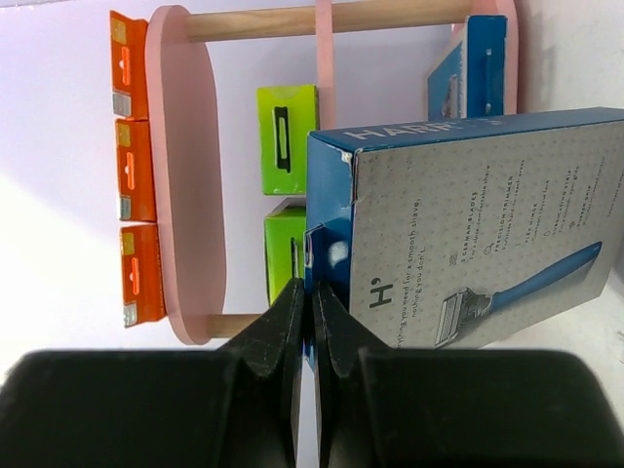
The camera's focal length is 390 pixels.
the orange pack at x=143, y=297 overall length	3.7 inches.
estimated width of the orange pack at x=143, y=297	1.4 inches.
